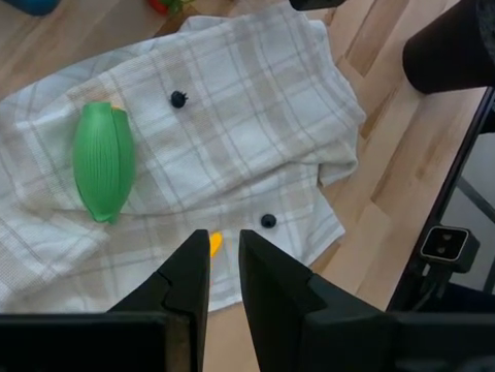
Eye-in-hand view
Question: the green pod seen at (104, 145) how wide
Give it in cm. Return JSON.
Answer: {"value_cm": 4.4}

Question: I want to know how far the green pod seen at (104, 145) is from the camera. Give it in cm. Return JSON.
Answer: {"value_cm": 24.1}

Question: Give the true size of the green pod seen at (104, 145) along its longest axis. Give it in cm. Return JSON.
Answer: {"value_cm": 8.9}

